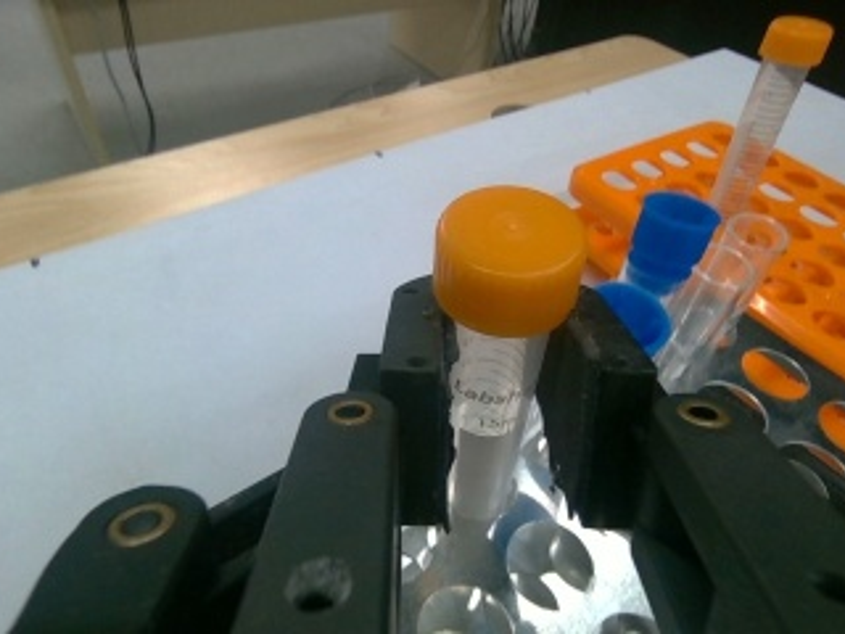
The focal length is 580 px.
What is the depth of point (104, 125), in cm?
140.2
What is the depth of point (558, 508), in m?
0.118
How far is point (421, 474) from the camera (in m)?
0.082
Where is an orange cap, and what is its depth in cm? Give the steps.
Position in the image: (508, 260)
Opposite edges: (437, 255), (582, 267)
Span in the image = √((582 − 437)² + (267 − 255)²) = 145 px
True span ≈ 2.1 cm
Distance = focal length × true span / span in the image = 580 × 2.1 / 145 = 8.4 cm
